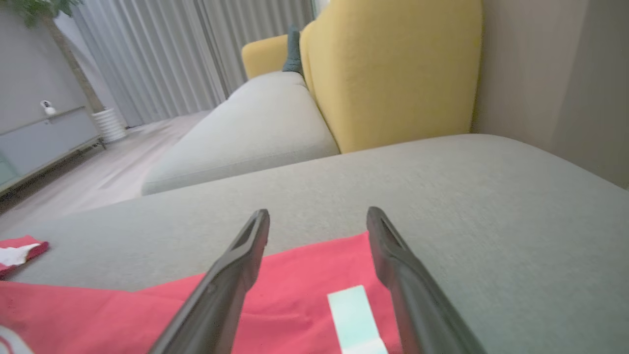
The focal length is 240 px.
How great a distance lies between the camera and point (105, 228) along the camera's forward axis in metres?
0.366

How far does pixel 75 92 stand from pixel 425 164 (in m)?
4.144

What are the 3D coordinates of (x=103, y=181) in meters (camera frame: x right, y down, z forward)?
(-1.578, -0.112, 1.767)

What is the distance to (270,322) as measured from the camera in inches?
7.11

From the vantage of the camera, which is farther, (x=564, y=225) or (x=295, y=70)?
(x=295, y=70)

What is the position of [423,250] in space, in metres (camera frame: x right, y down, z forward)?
(0.101, 0.051, 0.225)

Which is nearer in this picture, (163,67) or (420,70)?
(420,70)

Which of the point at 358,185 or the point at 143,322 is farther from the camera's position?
the point at 358,185

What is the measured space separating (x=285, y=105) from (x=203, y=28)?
3119mm

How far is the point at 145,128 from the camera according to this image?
11.104 feet

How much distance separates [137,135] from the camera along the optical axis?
2994 millimetres

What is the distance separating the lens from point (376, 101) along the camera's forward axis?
1.705 feet

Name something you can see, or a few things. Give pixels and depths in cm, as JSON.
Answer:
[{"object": "label", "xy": [354, 314], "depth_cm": 15.8}]

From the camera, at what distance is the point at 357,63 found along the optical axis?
1.595 ft

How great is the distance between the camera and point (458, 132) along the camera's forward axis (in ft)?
1.876

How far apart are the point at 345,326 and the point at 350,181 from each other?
221 mm

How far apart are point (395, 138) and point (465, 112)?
0.170 meters

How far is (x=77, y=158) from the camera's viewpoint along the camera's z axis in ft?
8.580
